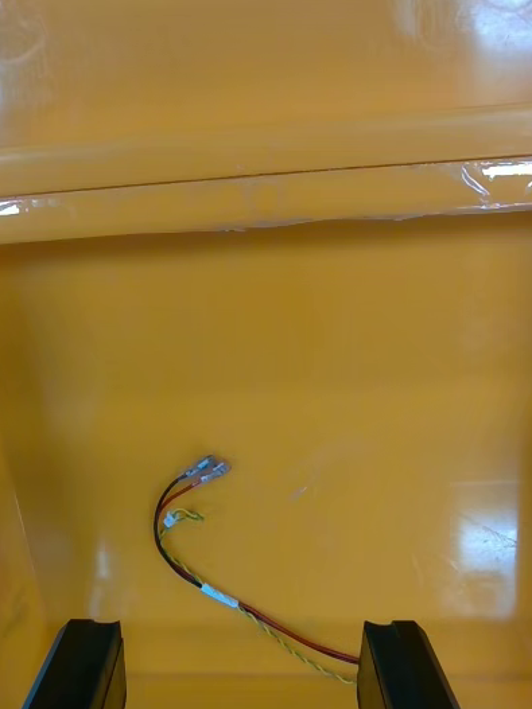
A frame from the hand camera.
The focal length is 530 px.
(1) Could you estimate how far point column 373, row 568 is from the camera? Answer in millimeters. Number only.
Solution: 292
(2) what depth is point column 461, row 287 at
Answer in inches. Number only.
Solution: 9.7
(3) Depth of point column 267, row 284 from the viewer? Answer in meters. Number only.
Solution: 0.248
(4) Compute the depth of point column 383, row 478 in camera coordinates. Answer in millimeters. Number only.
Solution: 276
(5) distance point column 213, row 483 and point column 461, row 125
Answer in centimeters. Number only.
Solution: 19.8
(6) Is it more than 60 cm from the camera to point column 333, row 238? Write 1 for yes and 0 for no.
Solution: 0
